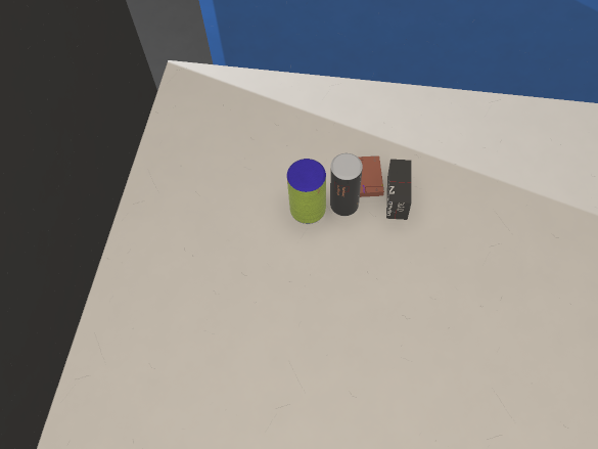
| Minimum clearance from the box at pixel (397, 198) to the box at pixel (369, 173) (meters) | 0.006 |
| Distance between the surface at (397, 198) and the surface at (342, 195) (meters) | 0.096 |
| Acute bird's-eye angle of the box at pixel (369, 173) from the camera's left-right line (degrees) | 87 |
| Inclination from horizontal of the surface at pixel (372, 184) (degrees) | 0 |
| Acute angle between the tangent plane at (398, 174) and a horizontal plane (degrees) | 0 |
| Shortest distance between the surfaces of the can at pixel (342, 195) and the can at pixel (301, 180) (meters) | 0.008 |
